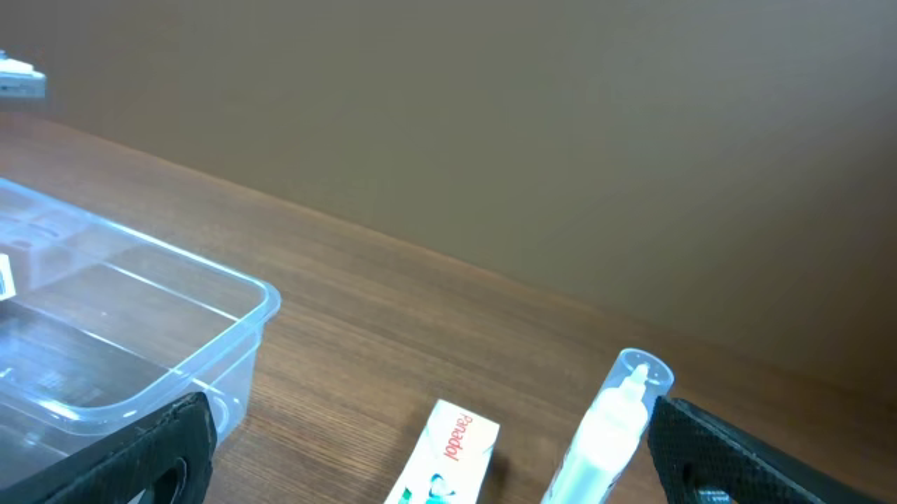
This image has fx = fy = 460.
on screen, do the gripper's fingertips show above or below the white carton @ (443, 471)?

Above.

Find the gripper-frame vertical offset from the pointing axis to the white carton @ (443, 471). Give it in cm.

Down: 17.4 cm.

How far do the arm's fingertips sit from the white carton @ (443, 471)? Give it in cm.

Approximately 21.8 cm.

